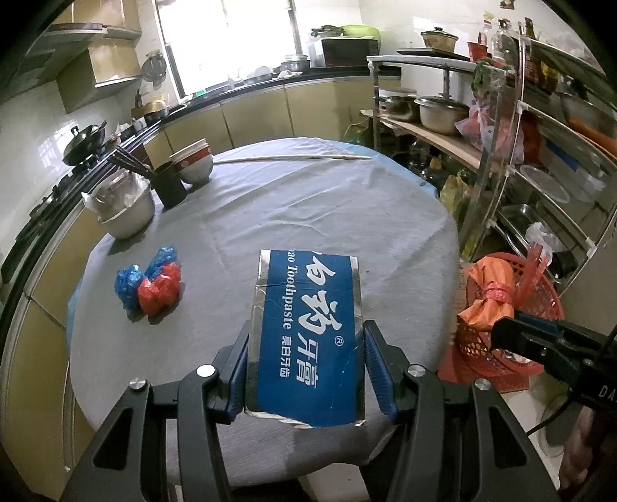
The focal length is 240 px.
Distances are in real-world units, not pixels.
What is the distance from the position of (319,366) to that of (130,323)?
36.9cm

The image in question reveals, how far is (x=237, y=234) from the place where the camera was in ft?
1.322

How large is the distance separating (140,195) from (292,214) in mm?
381

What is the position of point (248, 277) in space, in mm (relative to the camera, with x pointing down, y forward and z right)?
(18, 333, -85)

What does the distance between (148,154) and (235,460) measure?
1.435 metres

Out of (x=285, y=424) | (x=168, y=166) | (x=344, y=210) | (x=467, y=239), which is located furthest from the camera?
(x=467, y=239)

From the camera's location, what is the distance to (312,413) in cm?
8.5

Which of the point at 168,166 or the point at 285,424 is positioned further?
the point at 168,166

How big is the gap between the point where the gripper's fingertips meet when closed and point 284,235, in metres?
0.266

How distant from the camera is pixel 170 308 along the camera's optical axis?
1.031 ft

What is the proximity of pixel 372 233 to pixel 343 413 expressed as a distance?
302mm

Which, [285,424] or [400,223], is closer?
[285,424]

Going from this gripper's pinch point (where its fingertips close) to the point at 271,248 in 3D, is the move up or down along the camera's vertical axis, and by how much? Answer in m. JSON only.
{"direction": "up", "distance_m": 0.060}

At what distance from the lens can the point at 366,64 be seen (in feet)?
4.123

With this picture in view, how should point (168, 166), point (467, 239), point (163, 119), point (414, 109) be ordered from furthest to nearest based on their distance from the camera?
point (163, 119), point (414, 109), point (467, 239), point (168, 166)

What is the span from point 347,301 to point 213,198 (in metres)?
0.495

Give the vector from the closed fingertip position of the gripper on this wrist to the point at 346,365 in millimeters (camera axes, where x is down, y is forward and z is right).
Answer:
(10, -32, 17)

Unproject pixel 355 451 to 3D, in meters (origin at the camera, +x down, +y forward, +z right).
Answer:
(0.179, 0.174, 0.046)

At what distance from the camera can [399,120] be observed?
815 millimetres

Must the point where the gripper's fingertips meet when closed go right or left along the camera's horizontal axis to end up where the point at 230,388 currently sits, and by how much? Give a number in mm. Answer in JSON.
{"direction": "left", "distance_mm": 27}

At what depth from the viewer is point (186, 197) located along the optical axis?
0.546 m

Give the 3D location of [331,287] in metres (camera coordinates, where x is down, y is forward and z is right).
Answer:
(0.011, 0.115, 0.011)

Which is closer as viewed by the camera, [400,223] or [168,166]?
[400,223]

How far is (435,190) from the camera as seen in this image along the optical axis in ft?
1.303

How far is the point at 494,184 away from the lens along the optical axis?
484mm

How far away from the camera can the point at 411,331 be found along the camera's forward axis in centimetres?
24.2

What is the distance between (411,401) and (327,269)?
2.92 inches
